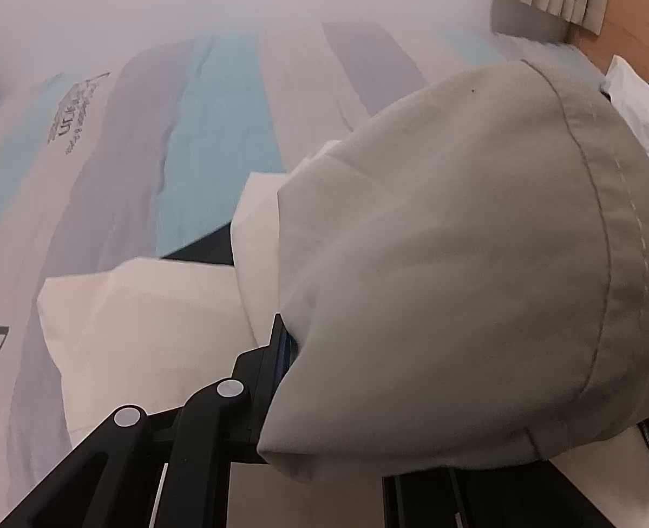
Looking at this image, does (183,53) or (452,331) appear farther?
(183,53)

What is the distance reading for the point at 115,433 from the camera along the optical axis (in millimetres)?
59

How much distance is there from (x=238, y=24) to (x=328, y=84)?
0.390m

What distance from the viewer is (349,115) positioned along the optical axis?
0.422 metres

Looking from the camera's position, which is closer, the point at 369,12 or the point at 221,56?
the point at 221,56

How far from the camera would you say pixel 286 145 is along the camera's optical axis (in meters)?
0.379

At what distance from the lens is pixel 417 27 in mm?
656

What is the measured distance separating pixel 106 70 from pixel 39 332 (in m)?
0.626

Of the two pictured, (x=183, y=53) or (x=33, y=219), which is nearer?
(x=33, y=219)

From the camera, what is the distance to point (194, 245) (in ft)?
0.800

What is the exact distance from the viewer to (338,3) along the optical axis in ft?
2.091

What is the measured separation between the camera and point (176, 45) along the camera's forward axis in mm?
576

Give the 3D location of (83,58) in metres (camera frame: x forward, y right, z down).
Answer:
(0.545, -0.597, -0.514)

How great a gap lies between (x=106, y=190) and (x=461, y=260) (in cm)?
40.7

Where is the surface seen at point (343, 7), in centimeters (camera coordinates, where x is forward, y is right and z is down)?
(64.8, 6.1, -63.8)

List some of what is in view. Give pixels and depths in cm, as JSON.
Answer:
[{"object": "striped bedspread", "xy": [210, 147], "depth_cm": 37.8}]

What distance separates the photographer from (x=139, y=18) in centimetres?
53.2

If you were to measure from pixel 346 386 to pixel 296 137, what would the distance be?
0.374 m
